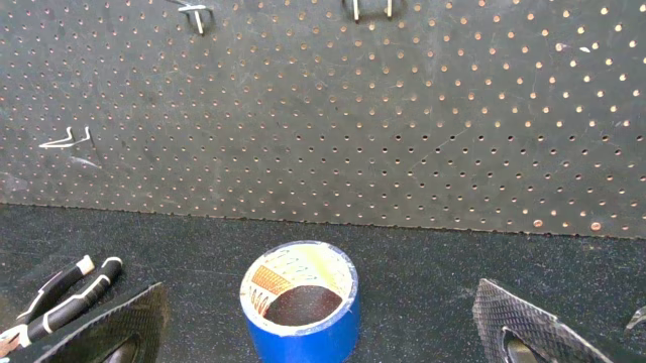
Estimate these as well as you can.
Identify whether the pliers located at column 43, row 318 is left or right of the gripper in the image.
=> Left.
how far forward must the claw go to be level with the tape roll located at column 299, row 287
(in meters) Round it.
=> 0.15 m.
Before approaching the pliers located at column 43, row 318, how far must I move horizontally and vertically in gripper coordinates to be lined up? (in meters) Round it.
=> Left by 0.25 m and down by 0.17 m.
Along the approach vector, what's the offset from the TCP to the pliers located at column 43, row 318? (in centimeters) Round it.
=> 12 cm.
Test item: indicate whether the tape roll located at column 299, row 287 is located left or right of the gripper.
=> Left.
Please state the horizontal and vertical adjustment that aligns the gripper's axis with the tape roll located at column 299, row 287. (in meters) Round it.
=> Left by 0.02 m and down by 0.16 m.
